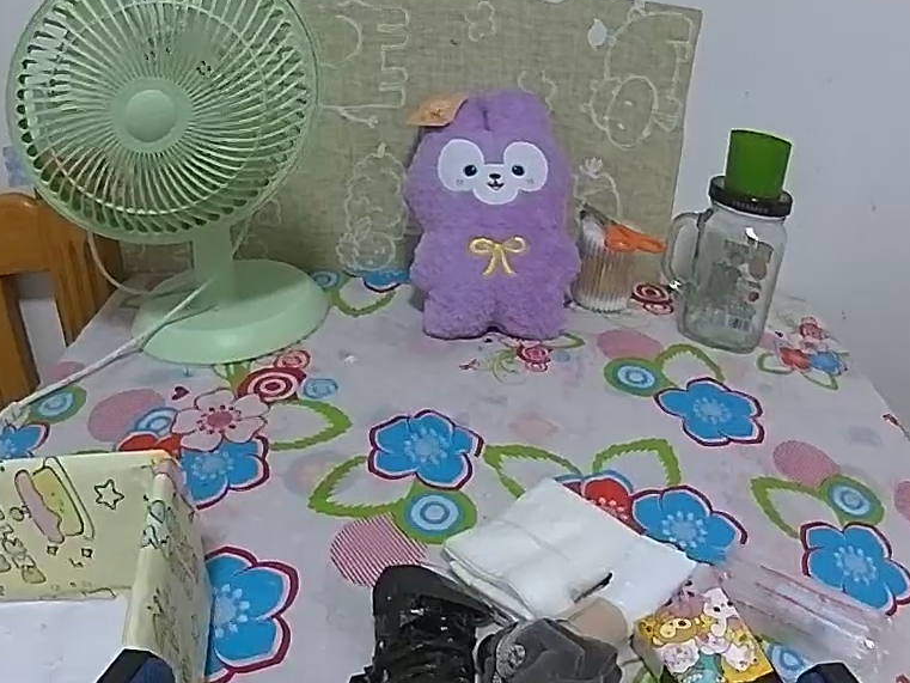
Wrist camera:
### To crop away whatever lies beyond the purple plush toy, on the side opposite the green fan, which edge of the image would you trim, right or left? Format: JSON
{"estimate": "right"}

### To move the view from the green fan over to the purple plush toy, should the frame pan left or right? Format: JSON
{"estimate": "right"}

